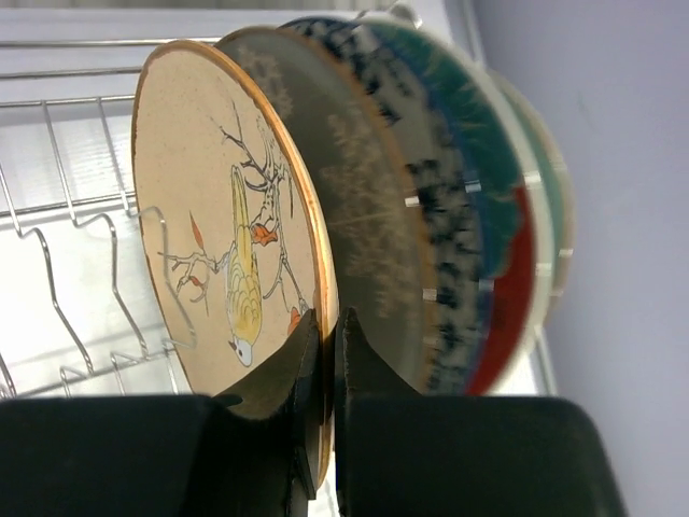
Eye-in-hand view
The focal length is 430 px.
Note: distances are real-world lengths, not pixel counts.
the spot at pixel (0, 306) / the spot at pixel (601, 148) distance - 48 cm
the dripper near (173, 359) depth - can't see any dripper
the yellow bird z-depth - 19 cm
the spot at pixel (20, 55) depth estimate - 28 cm
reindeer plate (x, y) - not visible
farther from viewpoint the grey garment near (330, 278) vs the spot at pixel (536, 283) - not in frame
